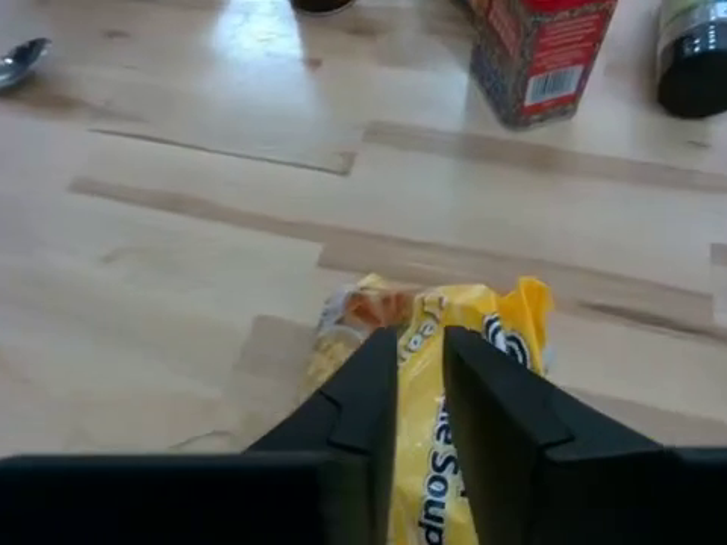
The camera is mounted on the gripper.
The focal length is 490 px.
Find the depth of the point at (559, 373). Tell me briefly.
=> In this image, the depth of the point at (559, 373) is roughly 0.209 m.
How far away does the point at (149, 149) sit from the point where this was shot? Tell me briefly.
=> The camera sees the point at (149, 149) at a depth of 0.292 m.
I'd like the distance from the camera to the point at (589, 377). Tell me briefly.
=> The estimated depth of the point at (589, 377) from the camera is 0.207 m.
